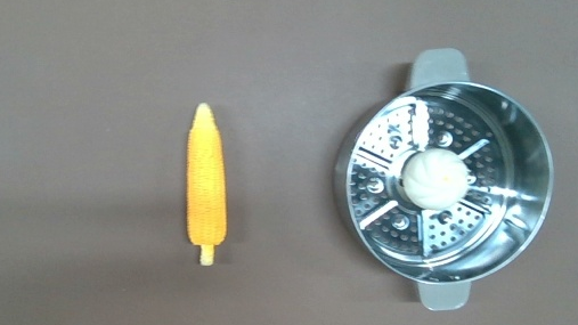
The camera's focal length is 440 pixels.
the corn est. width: 47 millimetres
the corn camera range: 544 millimetres
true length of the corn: 206 millimetres
